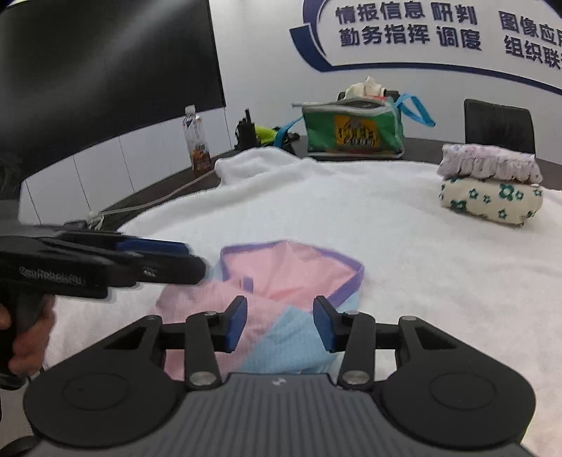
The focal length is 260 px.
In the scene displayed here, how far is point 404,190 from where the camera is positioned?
408mm

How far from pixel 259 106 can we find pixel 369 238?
9.465ft

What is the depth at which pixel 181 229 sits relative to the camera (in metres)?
0.407

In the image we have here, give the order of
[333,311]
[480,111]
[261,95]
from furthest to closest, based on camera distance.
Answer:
1. [261,95]
2. [480,111]
3. [333,311]

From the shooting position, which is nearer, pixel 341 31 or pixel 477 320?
pixel 477 320

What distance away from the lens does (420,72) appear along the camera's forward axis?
1.756 meters

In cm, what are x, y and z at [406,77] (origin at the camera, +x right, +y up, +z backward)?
(114.5, 145.2, -185.3)

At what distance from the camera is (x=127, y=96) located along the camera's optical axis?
1559 mm

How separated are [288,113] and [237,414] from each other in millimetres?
2956

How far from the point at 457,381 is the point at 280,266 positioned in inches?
9.43

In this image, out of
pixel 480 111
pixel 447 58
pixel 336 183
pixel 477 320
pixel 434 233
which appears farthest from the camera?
pixel 447 58

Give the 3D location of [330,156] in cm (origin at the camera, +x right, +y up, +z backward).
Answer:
(13.5, 21.7, -67.5)

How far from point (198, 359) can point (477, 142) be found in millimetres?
1648

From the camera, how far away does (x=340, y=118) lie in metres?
0.626

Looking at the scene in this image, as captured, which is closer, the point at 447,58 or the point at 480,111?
the point at 480,111

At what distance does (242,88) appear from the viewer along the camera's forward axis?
2.497 meters

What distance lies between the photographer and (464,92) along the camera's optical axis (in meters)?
1.621

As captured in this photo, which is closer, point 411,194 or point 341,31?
point 411,194

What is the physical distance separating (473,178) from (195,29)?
8.734ft

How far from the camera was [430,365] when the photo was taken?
2.18 inches

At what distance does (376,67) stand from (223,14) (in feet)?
5.562

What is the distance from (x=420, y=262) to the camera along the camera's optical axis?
24.8cm

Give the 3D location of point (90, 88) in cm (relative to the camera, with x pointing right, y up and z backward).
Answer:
(-136.1, 107.1, -129.1)
